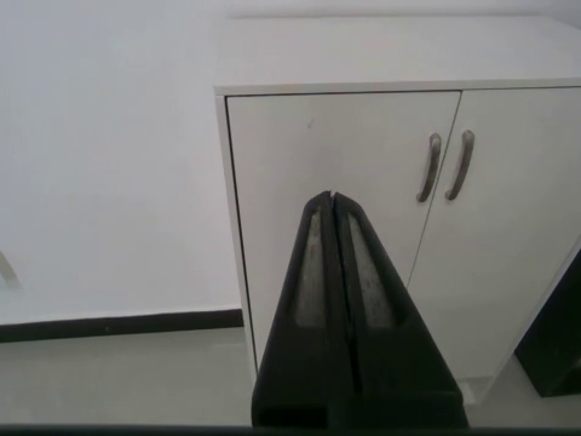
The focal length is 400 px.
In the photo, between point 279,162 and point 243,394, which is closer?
point 279,162

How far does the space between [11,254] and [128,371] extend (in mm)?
395

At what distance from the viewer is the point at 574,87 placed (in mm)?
449

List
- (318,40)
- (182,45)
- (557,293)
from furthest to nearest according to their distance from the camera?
(557,293)
(182,45)
(318,40)

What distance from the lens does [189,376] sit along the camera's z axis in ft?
3.328

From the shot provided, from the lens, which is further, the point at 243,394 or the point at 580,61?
the point at 243,394

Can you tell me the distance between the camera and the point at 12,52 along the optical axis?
658 mm

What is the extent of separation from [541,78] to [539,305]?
1.460 ft

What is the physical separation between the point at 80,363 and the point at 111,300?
19.4 centimetres

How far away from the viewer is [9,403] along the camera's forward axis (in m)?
0.975

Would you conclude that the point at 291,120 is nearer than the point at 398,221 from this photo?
Yes

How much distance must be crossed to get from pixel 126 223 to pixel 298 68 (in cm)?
58.8

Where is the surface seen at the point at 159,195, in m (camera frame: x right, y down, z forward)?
(-0.273, -0.047, 0.833)

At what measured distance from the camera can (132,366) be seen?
1.032 m

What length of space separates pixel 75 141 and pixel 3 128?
0.399 ft

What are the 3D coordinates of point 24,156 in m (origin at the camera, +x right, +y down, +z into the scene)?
(-0.505, -0.116, 0.766)

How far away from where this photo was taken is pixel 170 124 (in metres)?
0.742

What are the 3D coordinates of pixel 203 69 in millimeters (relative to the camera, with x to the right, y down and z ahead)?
(-148, -254, 686)

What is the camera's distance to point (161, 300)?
1.030 metres

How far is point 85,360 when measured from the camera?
104.4 cm

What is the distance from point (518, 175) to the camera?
1.707ft

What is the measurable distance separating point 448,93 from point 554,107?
139mm

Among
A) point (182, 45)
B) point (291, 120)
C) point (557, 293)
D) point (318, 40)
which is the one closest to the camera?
point (291, 120)
